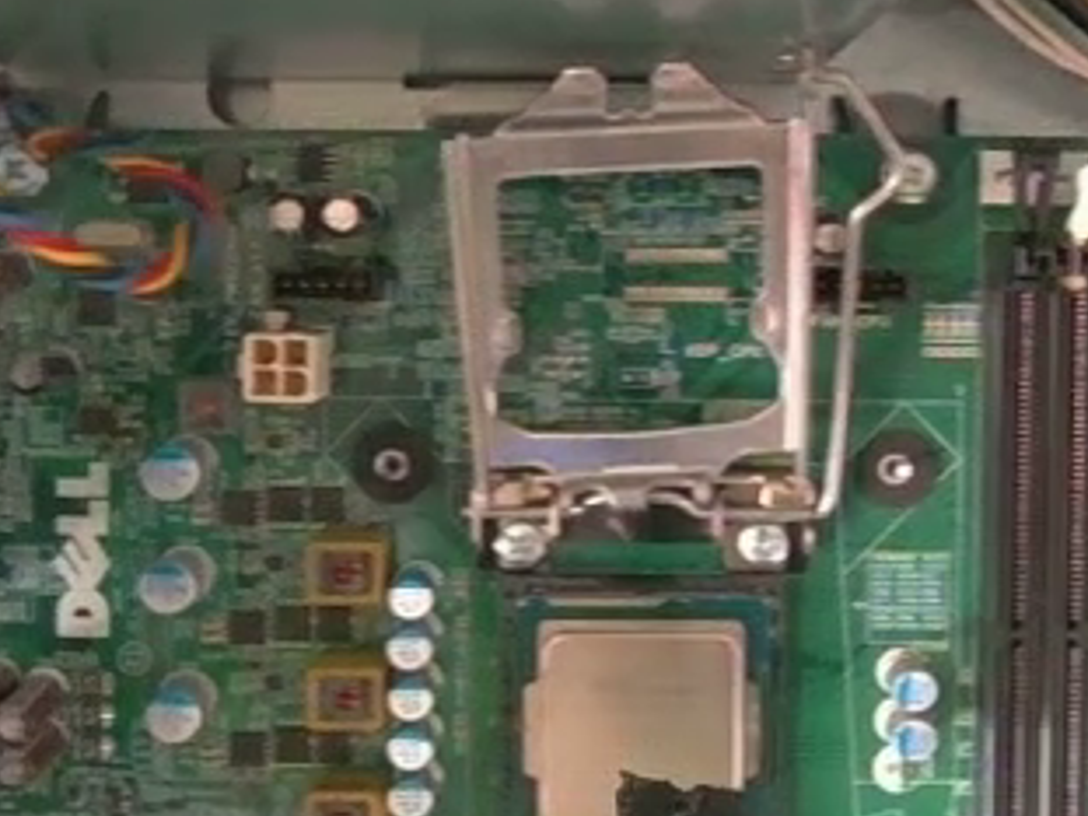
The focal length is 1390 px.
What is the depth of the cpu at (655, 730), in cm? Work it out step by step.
Physical size ≈ 3.4 cm
Edges: (526, 730), (760, 730)
Size in the image = 760 - 526 = 234 px
Distance = focal length * physical size / size in the image = 1390 * 3.4 / 234 = 20.2 cm
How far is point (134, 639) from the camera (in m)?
0.207
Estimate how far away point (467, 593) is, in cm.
20.5
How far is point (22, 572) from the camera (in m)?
0.206
